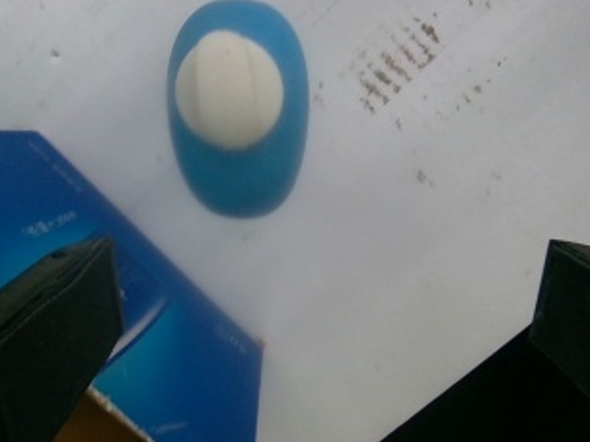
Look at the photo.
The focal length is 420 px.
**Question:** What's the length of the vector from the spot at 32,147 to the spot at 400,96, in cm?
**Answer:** 26 cm

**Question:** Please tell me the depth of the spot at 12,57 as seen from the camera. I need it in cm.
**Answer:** 29 cm

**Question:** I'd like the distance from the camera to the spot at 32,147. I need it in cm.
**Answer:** 28 cm

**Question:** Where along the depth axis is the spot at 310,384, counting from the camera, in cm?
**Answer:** 37 cm

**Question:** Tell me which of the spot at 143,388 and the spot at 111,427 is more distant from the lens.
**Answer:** the spot at 111,427

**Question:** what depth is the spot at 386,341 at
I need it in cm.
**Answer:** 36 cm

